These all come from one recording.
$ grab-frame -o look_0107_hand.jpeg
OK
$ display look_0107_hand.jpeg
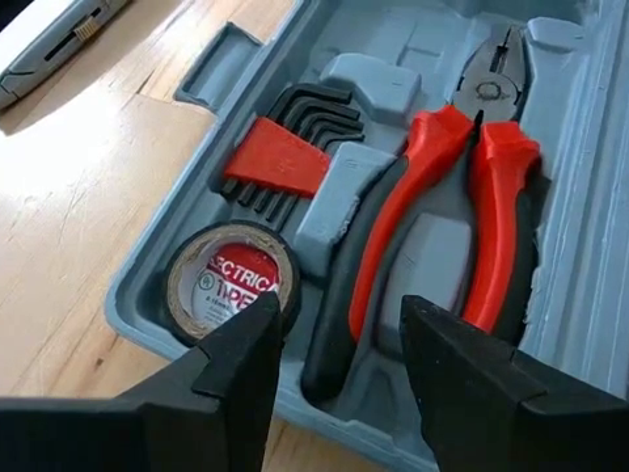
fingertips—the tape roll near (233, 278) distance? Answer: 4.1 centimetres
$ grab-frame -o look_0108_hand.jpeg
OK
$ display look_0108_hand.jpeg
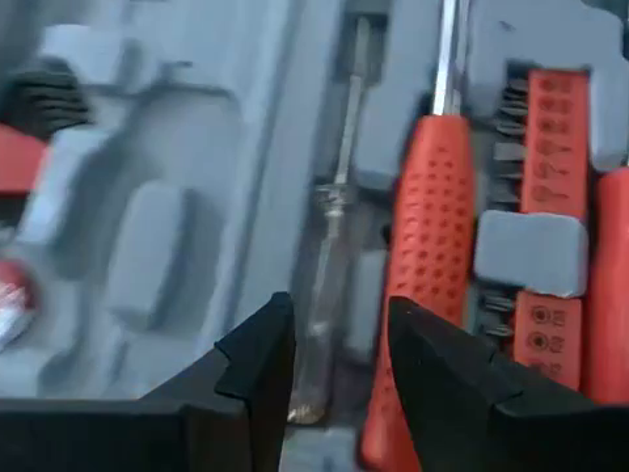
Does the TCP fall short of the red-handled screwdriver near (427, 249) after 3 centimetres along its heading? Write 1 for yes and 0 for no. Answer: 0
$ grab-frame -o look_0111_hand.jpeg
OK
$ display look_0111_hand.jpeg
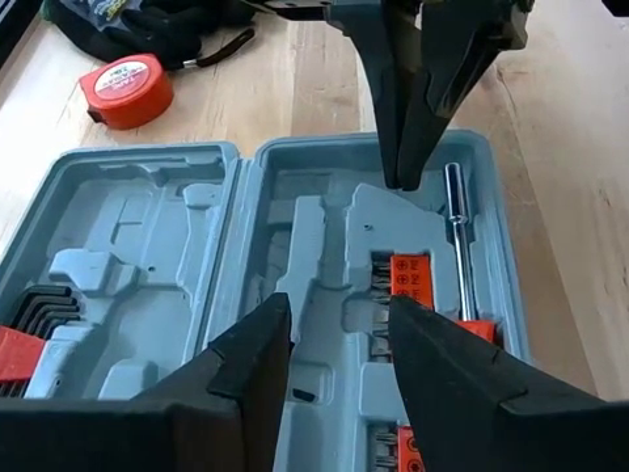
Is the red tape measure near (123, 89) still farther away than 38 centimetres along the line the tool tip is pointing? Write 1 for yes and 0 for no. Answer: 0
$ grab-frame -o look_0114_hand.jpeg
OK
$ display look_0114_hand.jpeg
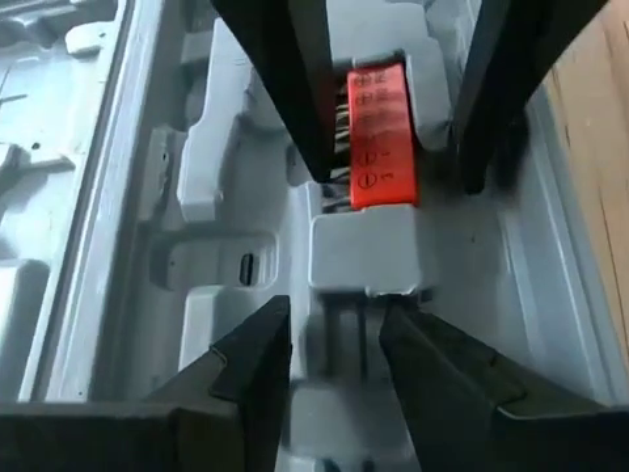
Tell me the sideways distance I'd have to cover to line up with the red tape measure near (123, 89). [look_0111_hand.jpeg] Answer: left by 13.5 centimetres
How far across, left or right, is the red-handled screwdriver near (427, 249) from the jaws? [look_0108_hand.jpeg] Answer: right by 2.7 centimetres
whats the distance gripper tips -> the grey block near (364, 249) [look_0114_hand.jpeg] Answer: 2.1 centimetres
